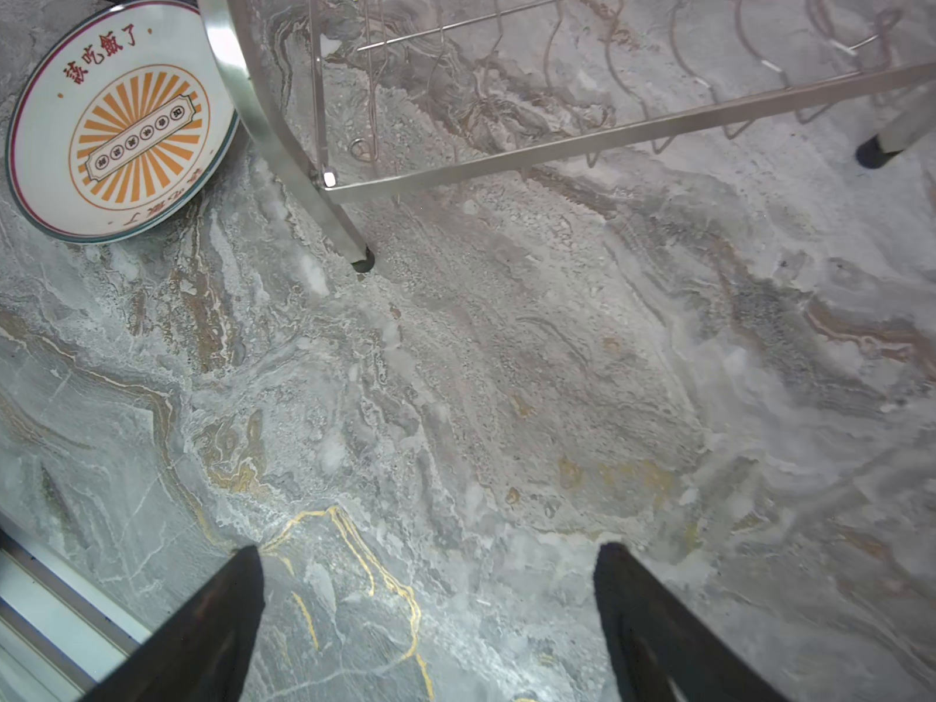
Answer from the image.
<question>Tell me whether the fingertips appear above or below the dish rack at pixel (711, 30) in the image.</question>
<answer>The fingertips appear below the dish rack at pixel (711, 30) in the image.</answer>
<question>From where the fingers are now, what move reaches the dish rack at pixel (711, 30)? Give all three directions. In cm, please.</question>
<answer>19.0 cm right, 14.6 cm up and 26.3 cm forward, relative to the hand.</answer>
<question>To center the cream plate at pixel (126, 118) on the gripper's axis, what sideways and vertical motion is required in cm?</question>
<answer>The offset is 24.5 cm left and 9.8 cm up.</answer>
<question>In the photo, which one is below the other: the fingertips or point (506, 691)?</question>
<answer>In the photo, point (506, 691) is below the fingertips.</answer>
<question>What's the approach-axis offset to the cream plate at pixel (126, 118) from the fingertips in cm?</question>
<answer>About 29.6 cm.</answer>
